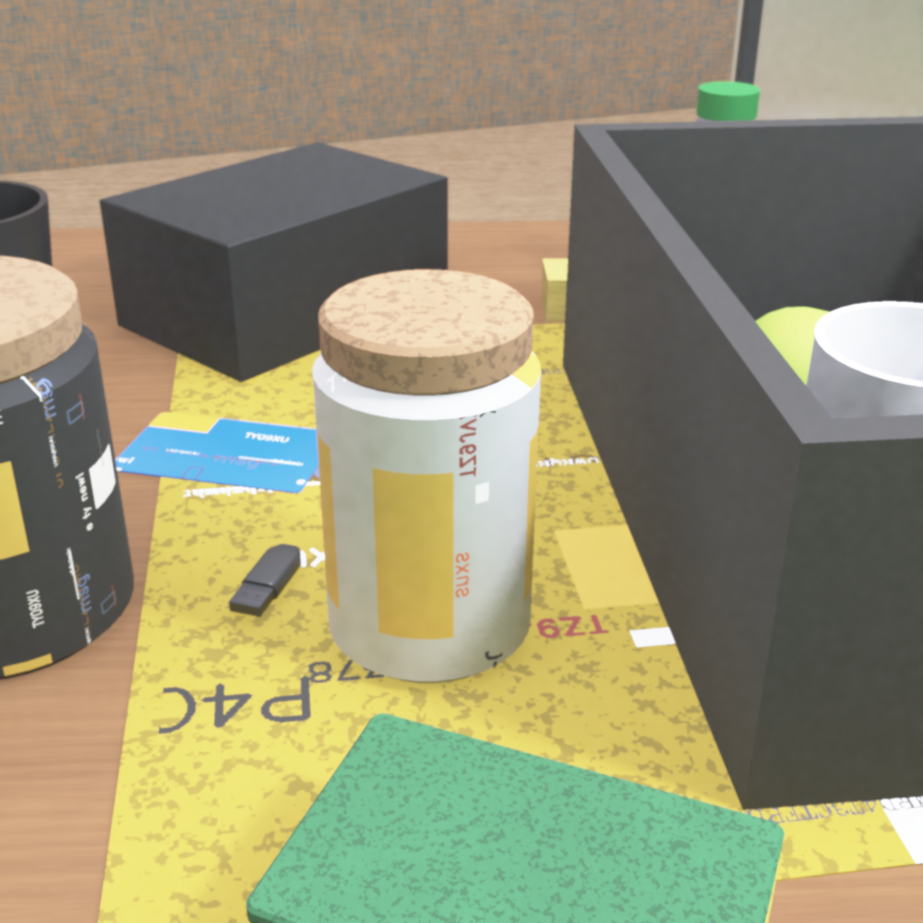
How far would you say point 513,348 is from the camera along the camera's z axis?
13.65 inches

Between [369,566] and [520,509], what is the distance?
49 millimetres

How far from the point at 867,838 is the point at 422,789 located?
129mm

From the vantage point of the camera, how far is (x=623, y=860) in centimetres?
28.7

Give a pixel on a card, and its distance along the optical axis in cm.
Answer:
(223,452), 52.7 cm

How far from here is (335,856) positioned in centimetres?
28.7

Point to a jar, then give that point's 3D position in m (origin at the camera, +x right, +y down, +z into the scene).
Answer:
(427,471), at (-0.010, 0.003, 0.349)

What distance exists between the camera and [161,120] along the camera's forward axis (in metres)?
3.655

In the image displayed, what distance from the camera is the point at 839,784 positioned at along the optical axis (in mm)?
346

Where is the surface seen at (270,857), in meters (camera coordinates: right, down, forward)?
(-0.052, 0.108, 0.332)

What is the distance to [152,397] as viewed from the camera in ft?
1.892

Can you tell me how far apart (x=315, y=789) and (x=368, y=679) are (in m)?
0.051

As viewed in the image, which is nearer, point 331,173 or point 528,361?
point 528,361

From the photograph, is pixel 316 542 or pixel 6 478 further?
pixel 316 542

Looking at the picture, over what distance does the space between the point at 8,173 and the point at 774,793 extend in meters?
3.646

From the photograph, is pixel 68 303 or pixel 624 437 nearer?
pixel 68 303

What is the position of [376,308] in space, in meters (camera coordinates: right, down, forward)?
(-0.025, -0.045, 0.359)

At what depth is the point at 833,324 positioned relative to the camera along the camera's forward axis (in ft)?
1.378

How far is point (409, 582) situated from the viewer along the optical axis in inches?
14.52
